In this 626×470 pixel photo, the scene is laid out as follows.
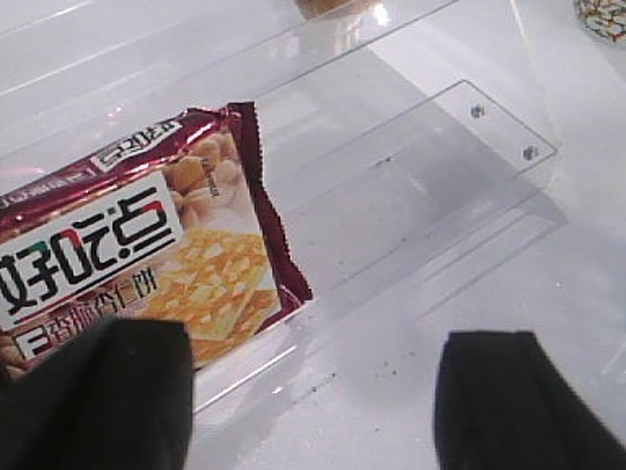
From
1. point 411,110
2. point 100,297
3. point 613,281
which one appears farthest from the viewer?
point 411,110

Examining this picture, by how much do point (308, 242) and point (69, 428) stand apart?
14.27 inches

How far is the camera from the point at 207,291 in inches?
14.27

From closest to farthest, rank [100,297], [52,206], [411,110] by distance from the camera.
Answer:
[52,206]
[100,297]
[411,110]

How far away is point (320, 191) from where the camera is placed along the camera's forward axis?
0.478m

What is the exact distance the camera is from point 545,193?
1.558 feet

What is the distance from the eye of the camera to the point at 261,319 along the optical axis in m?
0.392

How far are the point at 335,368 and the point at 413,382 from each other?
0.130ft

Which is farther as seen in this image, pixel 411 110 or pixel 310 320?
pixel 411 110

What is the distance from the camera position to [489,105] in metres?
0.521

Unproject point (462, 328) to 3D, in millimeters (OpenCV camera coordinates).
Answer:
(78, 49, 419)

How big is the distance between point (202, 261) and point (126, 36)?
10.87 inches

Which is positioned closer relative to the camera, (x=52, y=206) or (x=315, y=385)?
(x=52, y=206)

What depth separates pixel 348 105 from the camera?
524 millimetres

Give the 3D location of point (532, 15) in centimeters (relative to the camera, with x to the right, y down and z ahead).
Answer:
(16.2, -16.2, 58.2)

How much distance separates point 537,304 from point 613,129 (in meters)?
0.149

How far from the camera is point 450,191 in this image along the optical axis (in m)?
0.477

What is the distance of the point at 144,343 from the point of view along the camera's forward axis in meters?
0.111

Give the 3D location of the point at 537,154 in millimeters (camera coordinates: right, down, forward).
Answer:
(139, -50, 492)

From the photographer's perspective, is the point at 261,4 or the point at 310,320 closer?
the point at 310,320

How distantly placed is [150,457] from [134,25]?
52.7 cm

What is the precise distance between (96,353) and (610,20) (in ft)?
1.716

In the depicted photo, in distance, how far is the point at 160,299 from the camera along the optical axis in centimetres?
34.7
